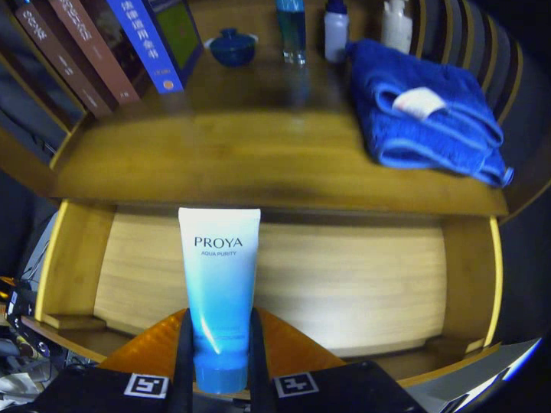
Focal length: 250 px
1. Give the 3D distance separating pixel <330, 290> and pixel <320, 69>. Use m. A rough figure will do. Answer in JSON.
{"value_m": 0.33}
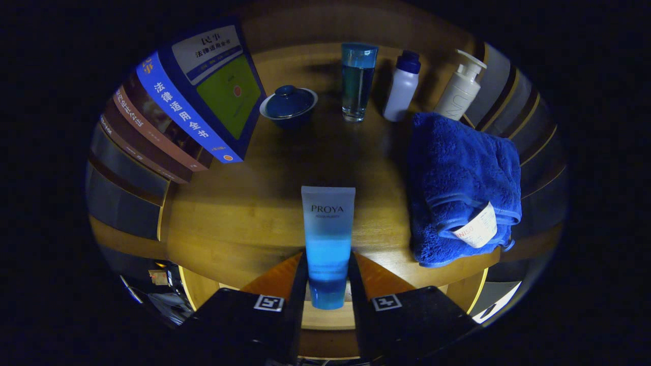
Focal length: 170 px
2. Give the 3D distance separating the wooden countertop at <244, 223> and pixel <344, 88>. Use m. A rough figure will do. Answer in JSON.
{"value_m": 0.22}
